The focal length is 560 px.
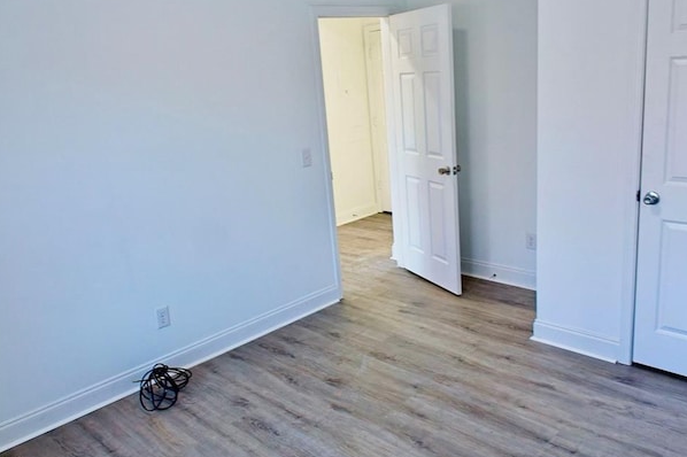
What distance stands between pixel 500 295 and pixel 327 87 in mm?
3074

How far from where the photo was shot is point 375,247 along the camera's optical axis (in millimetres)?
5238

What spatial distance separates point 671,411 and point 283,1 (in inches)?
119

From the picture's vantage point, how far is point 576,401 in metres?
2.64

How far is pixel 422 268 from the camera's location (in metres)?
4.27

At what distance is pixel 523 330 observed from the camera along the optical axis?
337cm

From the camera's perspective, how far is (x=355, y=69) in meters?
6.07

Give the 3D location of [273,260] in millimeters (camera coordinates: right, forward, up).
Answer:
(-454, 3624, -206)

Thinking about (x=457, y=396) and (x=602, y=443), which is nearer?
(x=602, y=443)

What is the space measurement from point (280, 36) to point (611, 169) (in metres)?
2.04

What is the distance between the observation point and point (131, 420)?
9.21ft

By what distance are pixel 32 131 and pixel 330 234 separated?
1.99 metres

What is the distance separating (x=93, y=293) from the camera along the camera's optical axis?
2.86 meters

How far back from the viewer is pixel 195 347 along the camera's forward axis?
3.32 metres

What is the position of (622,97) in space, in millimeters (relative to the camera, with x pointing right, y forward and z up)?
(1324, 2638, 625)

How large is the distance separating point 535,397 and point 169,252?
81.5 inches

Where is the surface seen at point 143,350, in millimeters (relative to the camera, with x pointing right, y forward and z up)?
(-1119, 3102, -683)

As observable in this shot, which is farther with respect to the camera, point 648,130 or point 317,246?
point 317,246

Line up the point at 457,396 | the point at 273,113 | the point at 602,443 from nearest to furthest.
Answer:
the point at 602,443 < the point at 457,396 < the point at 273,113

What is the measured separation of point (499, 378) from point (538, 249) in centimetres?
76

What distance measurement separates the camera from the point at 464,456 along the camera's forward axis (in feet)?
7.63

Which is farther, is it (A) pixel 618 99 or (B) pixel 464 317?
(B) pixel 464 317

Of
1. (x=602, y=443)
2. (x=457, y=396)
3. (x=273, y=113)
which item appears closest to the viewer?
(x=602, y=443)
